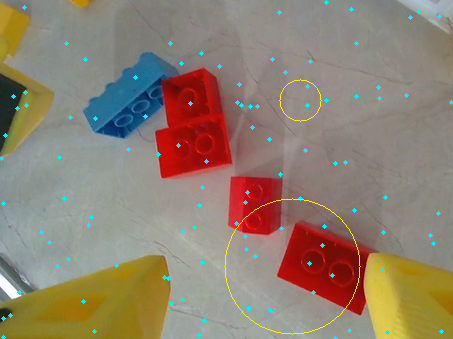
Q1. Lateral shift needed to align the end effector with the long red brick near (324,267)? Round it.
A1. right: 3cm

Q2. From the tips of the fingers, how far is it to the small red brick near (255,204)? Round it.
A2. 9cm

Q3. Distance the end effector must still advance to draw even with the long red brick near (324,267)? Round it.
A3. 6cm

